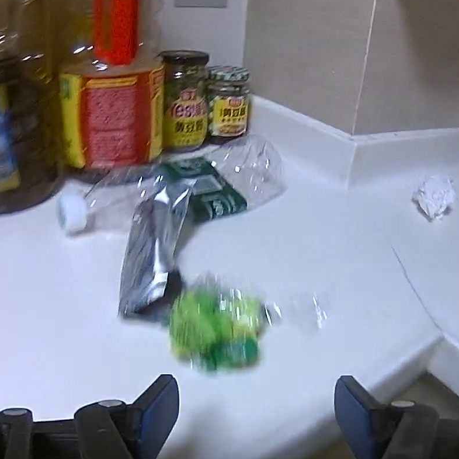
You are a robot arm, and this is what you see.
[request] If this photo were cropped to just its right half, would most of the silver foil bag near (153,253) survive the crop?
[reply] No.
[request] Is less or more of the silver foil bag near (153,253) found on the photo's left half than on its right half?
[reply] More.
